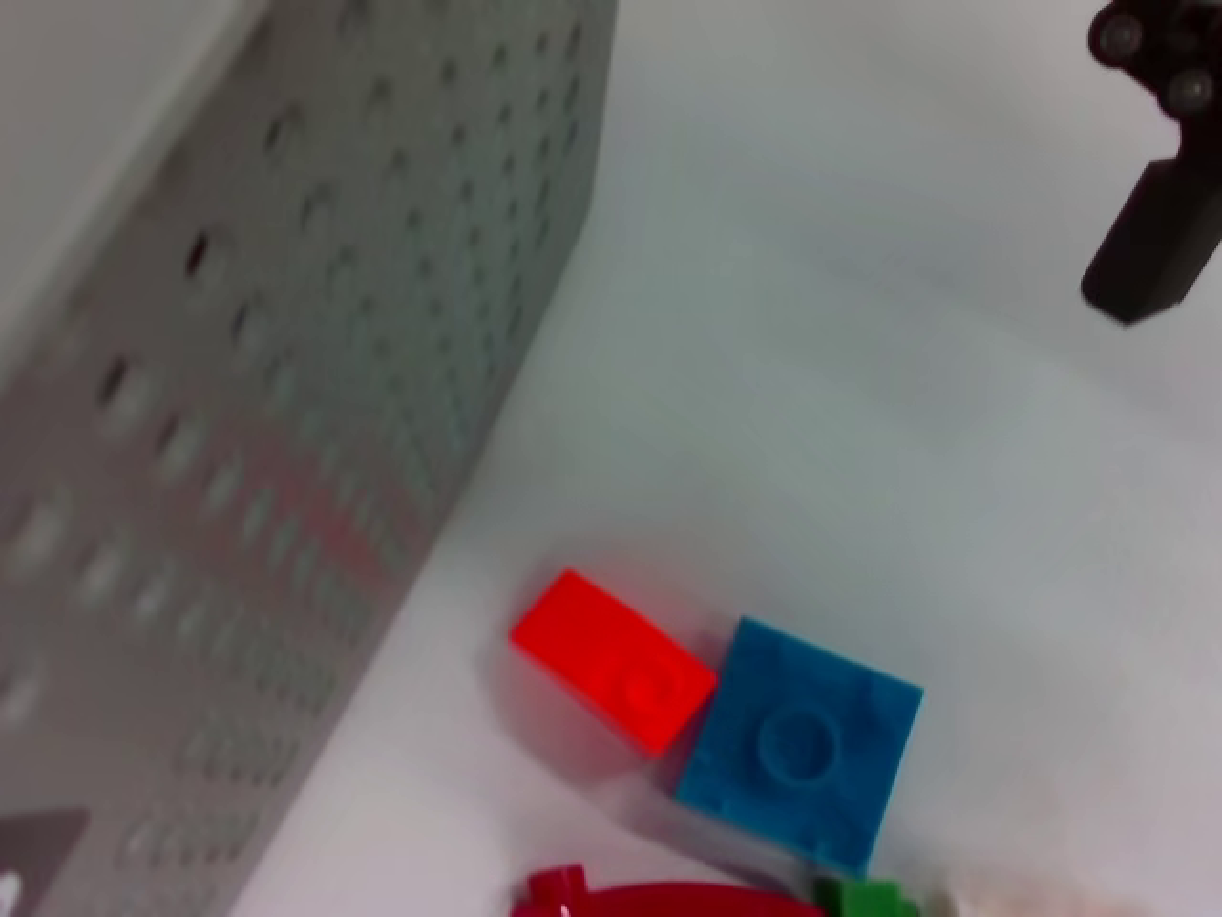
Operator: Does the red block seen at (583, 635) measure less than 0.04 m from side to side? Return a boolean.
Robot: True
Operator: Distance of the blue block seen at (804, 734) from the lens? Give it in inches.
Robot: The camera is 7.5 in from the blue block seen at (804, 734).
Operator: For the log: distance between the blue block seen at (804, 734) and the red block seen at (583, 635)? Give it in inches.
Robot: It's about 1.6 in.
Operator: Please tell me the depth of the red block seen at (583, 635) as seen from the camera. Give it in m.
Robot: Close to 0.188 m.
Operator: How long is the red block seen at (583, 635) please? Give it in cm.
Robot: around 3.2 cm
